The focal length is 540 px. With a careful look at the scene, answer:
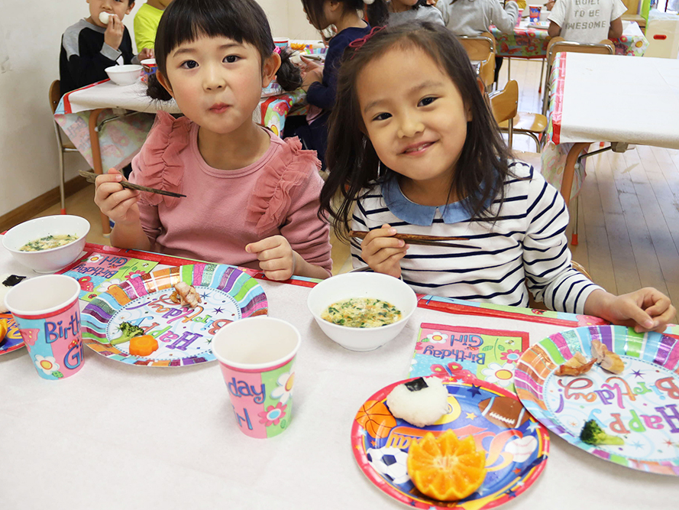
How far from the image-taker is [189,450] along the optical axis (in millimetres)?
676

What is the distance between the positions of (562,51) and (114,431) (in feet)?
11.7

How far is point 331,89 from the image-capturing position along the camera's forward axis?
255 centimetres

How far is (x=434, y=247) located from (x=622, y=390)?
1.74ft

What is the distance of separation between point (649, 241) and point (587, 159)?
4.57ft

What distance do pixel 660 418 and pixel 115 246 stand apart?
110 cm

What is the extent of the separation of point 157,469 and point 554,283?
0.87 meters

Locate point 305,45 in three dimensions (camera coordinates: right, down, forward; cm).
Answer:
(-20, -127, 327)

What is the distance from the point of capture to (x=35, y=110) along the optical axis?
3.30 meters

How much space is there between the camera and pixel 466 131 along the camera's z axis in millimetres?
1076

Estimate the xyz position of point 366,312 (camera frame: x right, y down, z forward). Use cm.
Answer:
(5, 10, 93)

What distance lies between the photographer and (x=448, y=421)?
70 cm

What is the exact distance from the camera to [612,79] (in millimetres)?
2505

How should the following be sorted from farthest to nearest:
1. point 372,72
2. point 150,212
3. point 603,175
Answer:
point 603,175 → point 150,212 → point 372,72

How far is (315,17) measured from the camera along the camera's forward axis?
251 centimetres

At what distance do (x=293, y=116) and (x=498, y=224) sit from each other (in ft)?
6.18

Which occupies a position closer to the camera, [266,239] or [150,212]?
[266,239]

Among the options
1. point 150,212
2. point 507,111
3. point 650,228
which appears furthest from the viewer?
point 650,228

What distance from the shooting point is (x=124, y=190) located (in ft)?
3.67

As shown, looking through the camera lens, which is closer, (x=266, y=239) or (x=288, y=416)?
(x=288, y=416)

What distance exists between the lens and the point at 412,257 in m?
1.22

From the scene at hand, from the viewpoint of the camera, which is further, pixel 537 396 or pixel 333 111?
pixel 333 111

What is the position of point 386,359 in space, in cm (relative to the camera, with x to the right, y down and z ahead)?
(7, 16, 83)
